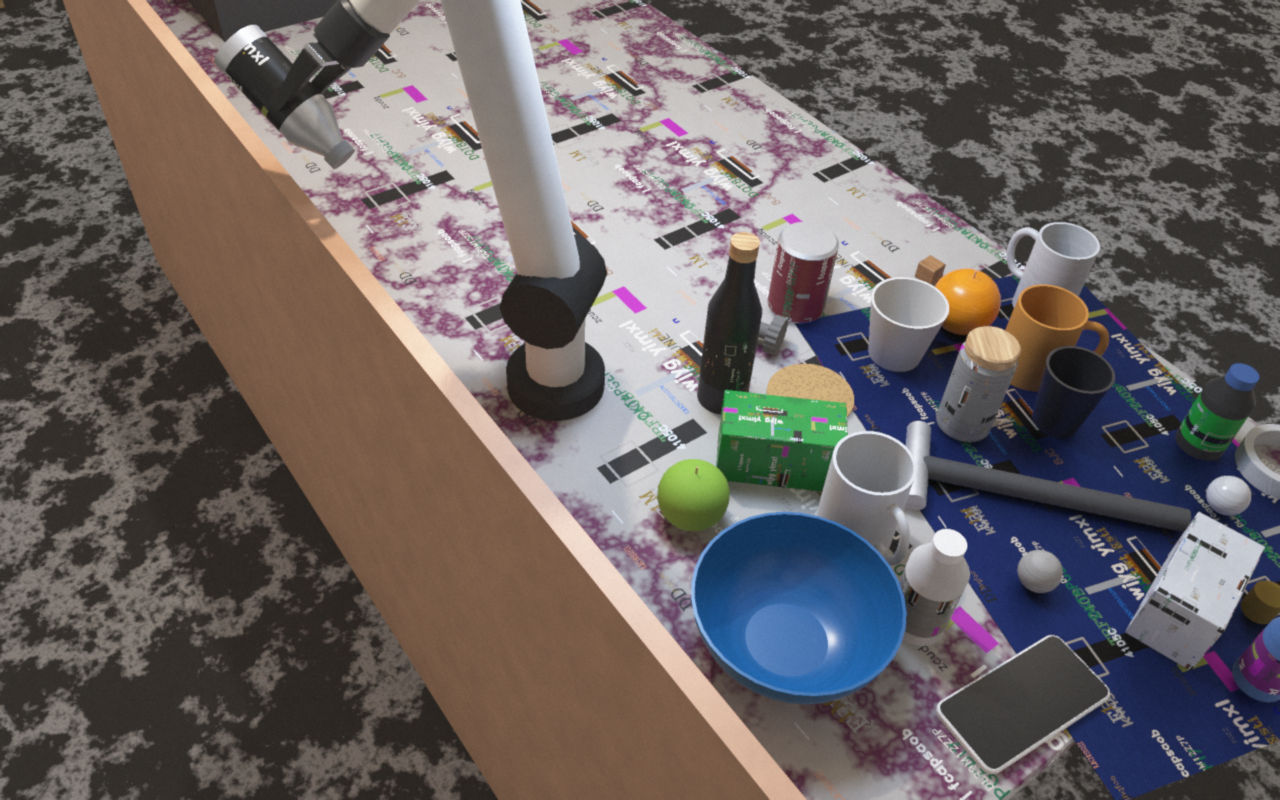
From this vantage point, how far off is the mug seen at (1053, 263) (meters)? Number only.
1.31
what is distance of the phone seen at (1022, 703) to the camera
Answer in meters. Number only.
0.99
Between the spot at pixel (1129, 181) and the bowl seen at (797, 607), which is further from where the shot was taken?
spot at pixel (1129, 181)
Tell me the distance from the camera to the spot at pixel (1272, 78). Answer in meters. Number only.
3.12
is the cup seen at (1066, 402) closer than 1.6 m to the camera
Yes.
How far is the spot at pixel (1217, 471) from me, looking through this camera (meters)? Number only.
1.21
